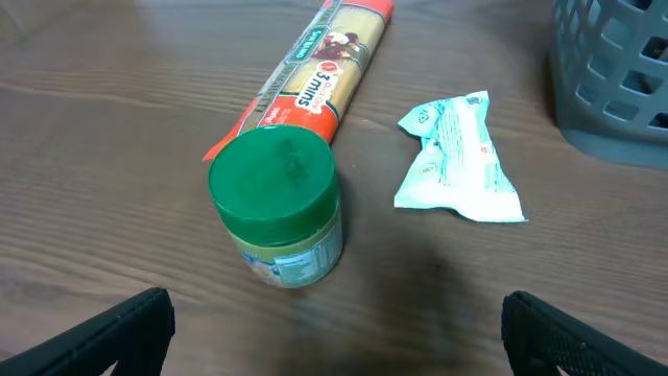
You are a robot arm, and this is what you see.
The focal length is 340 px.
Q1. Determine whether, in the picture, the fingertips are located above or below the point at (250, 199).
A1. The fingertips appear below the point at (250, 199) in the picture.

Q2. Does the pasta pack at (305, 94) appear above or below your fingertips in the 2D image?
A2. In the 2D image, the pasta pack at (305, 94) is above the fingertips.

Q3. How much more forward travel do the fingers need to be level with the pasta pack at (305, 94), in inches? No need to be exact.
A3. Roughly 9 inches ahead of the tips.

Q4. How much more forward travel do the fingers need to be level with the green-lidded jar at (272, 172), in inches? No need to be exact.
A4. Roughly 3 inches ahead of the tips.

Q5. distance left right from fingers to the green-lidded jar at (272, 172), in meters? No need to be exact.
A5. From here, 0.03 meters to the left.

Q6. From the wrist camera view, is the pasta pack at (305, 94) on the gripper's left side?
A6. yes

